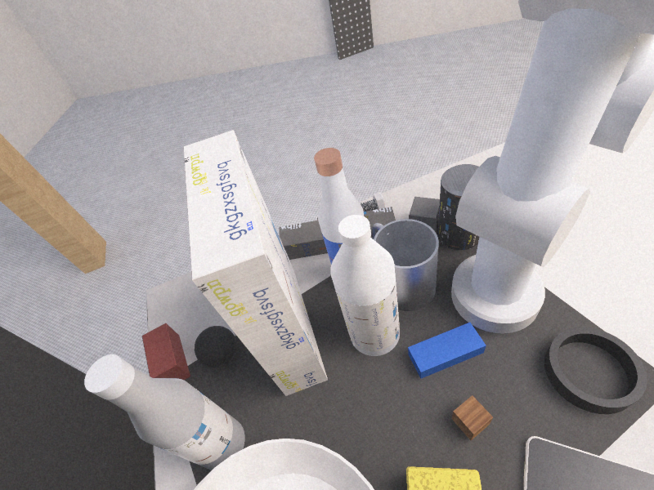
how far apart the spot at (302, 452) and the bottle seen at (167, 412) 15.9 cm
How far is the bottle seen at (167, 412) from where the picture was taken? 33.1 cm
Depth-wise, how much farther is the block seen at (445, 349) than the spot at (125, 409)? 15.2 cm
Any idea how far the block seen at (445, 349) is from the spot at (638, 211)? 38.8 cm
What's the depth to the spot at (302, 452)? 40.8 cm
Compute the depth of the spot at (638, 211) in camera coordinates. 56.7 cm
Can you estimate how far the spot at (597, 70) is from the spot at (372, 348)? 36.1 cm
